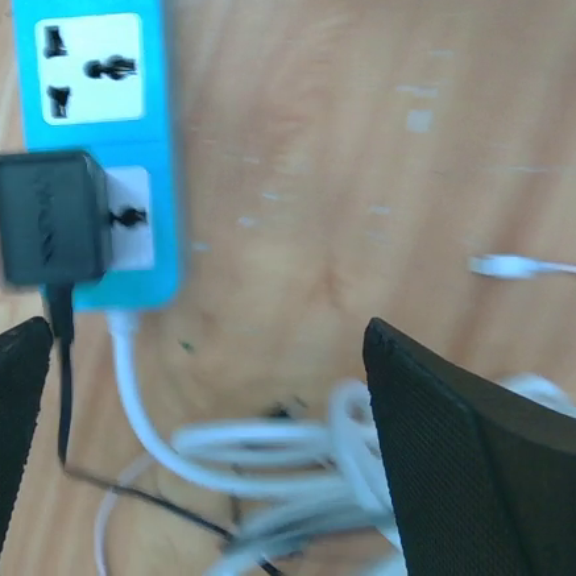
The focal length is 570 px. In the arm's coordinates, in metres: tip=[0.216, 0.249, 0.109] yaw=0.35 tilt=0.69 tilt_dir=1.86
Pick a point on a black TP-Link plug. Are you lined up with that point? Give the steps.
Black TP-Link plug: pixel (53, 220)
Spot straight below the gripper: (203, 265)
Offset right in the picture ≈ -0.038 m
Offset up in the picture ≈ 0.029 m
Picture right, in the arm's axes = (cos(yaw), sin(yaw)) = (cos(0.35), sin(0.35)) = (0.939, 0.343)
Picture up, in the arm's axes = (-sin(yaw), cos(yaw)) = (-0.343, 0.939)
Move = offset right * picture right + offset up * picture up = -0.038 * (0.939, 0.343) + 0.029 * (-0.343, 0.939) = (-0.046, 0.014) m
Goal = tip + move = (0.216, 0.249) + (-0.046, 0.014) = (0.170, 0.263) m
Length of the move = sqrt((-0.046)^2 + 0.014^2) = 0.048 m
Lined up (within 0.02 m)? 0.048 >= 0.02, so no
